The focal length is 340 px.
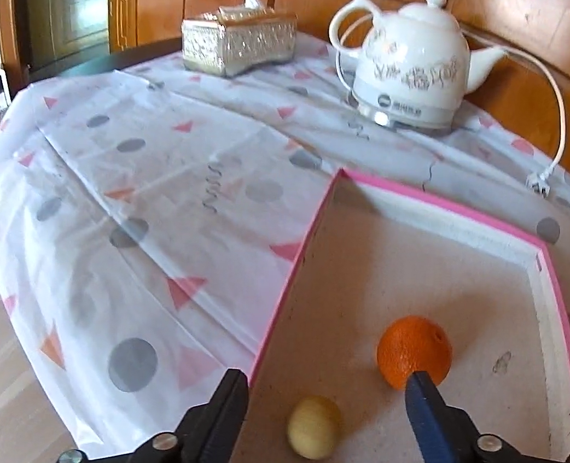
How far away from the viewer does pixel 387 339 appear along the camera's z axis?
15.0cm

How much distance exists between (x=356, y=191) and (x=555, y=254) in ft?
0.728

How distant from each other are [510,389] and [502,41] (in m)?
0.484

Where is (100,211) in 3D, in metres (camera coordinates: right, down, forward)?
(-0.149, -0.021, 0.243)

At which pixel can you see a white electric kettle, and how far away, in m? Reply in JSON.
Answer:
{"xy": [411, 65], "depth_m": 0.347}

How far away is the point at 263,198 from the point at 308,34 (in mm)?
524

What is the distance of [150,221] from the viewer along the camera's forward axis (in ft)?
0.782

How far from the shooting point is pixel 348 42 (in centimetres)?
53.9

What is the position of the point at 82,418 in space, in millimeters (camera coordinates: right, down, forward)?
(-128, 104, 153)

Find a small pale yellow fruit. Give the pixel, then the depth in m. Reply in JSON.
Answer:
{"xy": [315, 427], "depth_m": 0.121}

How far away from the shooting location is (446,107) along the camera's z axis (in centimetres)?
37.6

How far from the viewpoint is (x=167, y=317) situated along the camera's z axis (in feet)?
0.593

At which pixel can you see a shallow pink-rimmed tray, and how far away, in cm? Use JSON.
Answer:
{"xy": [500, 316], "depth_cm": 19.7}

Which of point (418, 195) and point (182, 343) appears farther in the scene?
point (418, 195)

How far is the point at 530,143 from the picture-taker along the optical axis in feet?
1.327

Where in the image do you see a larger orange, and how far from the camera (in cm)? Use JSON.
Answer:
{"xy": [414, 355], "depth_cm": 13.7}

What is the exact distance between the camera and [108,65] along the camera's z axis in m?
0.560

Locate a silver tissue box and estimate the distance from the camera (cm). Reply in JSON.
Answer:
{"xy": [238, 44], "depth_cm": 46.3}

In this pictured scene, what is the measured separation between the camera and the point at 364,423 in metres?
0.143

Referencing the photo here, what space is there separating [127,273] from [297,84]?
1.254 feet

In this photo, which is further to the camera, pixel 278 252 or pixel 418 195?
pixel 418 195
